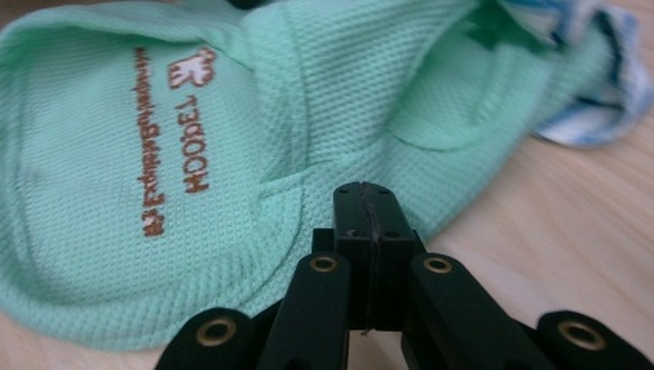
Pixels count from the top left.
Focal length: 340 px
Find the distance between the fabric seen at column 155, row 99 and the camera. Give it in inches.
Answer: approximately 5.2 in
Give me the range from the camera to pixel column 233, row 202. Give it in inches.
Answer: approximately 4.0 in
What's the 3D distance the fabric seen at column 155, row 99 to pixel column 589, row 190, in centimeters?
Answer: approximately 16.4 cm
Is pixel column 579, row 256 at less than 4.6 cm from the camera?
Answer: no
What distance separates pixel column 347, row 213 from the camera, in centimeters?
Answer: approximately 8.2 cm
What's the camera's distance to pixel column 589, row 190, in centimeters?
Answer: approximately 11.4 cm
